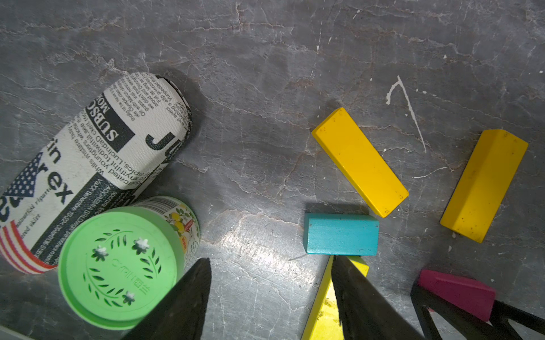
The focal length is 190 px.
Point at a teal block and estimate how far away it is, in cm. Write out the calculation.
Location: (337, 234)
Endpoints: (304, 233), (378, 235)
Size in pixels = √((378 − 304)² + (235 − 233)²) = 74 px
Physical size ≈ 6.3 cm
Distance = focal length × physical size ÷ size in pixels = 190 × 6.3 ÷ 74 = 16.2 cm
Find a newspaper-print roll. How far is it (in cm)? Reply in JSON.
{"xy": [89, 172], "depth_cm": 12.2}
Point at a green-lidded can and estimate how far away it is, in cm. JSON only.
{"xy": [127, 252], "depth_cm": 11.5}
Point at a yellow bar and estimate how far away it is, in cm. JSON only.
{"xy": [472, 201], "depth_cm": 16.3}
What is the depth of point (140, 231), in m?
0.114
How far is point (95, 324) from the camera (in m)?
0.113
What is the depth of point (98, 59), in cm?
15.6
